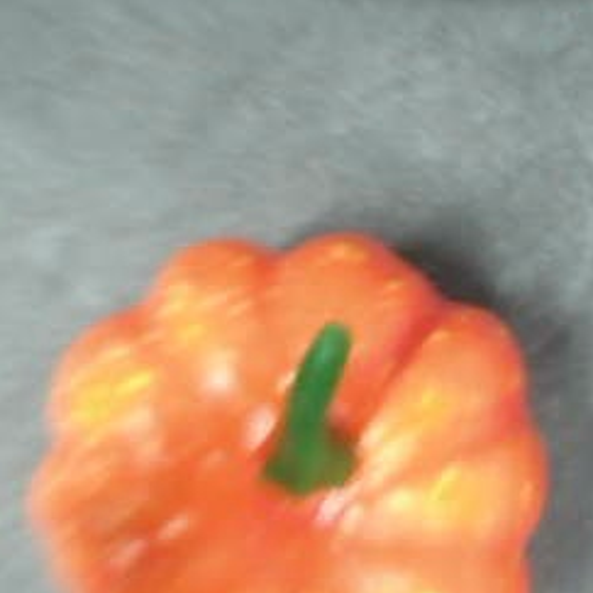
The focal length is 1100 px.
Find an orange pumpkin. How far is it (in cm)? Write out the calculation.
Location: (289, 486)
Edges: (30, 501), (542, 501)
Size in the image = 542 - 30 = 512 px
Real size: about 7.8 cm
Depth = focal length * real size / size in the image = 1100 * 7.8 / 512 = 16.8 cm
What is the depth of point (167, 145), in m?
0.218
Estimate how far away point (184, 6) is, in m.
0.221
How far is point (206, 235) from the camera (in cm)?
21.5
